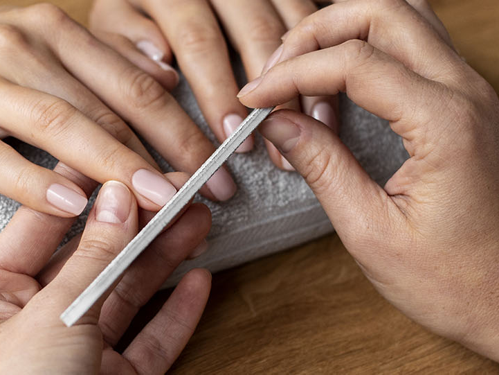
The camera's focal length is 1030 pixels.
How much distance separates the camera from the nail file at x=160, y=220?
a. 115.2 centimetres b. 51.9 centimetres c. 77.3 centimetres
b
